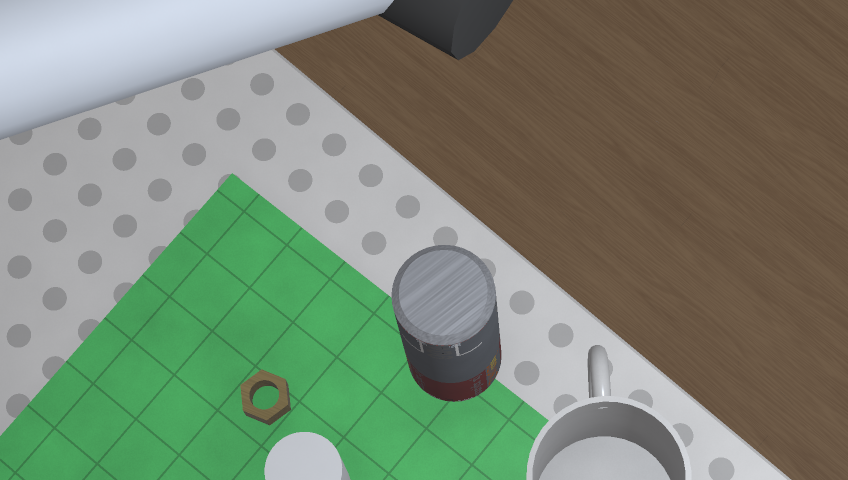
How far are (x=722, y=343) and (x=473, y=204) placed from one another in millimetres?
276

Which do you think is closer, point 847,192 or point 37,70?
point 37,70

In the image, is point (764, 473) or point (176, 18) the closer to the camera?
point (176, 18)

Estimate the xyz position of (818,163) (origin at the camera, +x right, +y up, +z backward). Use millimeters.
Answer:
(384, 74, -2019)

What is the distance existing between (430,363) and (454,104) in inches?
39.10

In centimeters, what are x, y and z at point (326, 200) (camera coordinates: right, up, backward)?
(-5.7, 2.3, -121.3)

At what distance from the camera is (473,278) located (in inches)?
41.35

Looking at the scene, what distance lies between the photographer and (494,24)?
1007 millimetres

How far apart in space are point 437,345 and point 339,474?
10.8 cm

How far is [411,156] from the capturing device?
2046 mm

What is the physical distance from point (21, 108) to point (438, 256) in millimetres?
276

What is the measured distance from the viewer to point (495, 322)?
107.7 cm

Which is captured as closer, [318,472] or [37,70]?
[37,70]

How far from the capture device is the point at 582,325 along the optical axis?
46.49 inches

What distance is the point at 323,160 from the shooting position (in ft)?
4.00

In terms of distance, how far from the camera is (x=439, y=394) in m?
1.15

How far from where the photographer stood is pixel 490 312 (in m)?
1.05
